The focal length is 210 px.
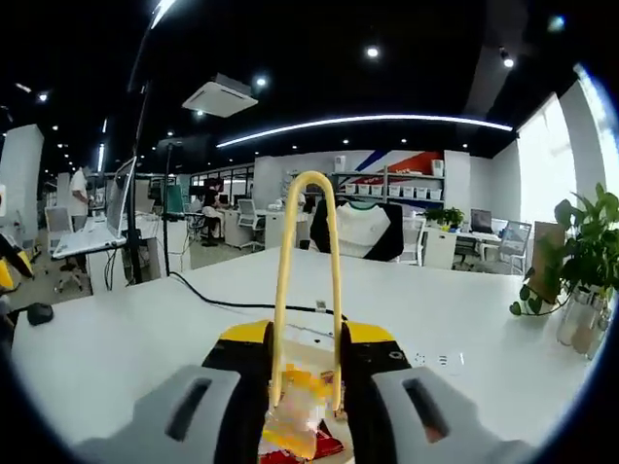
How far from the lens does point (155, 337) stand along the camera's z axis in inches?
9.54

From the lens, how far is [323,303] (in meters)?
0.32

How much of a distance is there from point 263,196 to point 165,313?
17.215ft

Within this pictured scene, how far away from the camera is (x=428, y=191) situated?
3885 millimetres

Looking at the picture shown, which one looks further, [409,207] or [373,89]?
[409,207]

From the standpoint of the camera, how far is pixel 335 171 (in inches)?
195.81

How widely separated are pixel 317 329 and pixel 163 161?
6.149 feet

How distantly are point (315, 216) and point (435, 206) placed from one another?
3925 millimetres

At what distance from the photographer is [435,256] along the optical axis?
216.3 centimetres

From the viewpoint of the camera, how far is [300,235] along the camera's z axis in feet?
12.42

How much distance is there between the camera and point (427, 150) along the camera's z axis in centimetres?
397.9

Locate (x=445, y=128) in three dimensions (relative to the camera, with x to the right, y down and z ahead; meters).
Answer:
(2.902, -2.185, 3.250)

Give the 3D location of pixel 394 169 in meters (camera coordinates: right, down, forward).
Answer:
(2.059, -1.499, 4.495)

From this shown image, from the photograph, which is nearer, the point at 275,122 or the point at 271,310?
the point at 271,310

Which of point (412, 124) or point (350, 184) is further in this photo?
point (350, 184)

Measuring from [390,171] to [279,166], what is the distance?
10.007 feet

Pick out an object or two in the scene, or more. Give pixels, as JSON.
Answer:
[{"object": "yellow snack packet", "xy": [289, 410]}]

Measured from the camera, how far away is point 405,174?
13.753 feet
